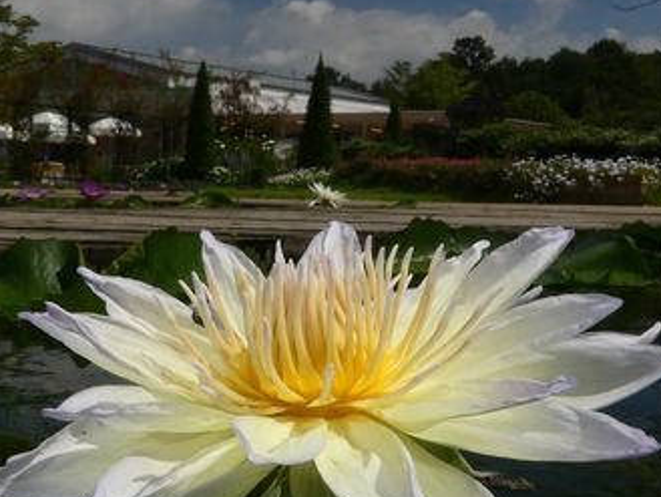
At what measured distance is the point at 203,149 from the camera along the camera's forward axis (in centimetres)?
1915

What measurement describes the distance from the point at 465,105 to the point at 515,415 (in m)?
22.3

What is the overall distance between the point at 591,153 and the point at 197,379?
1465cm

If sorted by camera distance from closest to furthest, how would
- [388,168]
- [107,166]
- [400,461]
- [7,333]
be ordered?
[400,461] < [7,333] < [388,168] < [107,166]

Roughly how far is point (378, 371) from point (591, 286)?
173 centimetres

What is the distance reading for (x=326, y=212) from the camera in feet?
13.0

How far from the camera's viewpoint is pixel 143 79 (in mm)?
23426

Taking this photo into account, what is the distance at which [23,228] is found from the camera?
252cm

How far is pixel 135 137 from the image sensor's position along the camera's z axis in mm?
23818

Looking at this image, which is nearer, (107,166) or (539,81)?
(107,166)

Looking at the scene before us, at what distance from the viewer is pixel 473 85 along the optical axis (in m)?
44.6

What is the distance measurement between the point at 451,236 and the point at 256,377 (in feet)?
5.12

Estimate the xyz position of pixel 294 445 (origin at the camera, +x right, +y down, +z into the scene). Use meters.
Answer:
(-0.02, 0.10, 0.49)

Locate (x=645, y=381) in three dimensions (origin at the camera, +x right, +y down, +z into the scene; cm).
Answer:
(16, 7, 54)

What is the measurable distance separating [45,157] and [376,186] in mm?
10514

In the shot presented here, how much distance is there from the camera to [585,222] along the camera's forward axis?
3.74m

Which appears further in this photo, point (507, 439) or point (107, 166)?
point (107, 166)

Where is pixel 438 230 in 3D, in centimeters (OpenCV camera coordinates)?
(21, -4, 198)

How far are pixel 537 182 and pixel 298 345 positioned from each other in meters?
11.5

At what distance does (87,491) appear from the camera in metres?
0.52

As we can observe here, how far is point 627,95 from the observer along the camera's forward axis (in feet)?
130

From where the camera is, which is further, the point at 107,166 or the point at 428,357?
the point at 107,166

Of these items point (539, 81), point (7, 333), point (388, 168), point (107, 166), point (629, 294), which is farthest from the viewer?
point (539, 81)
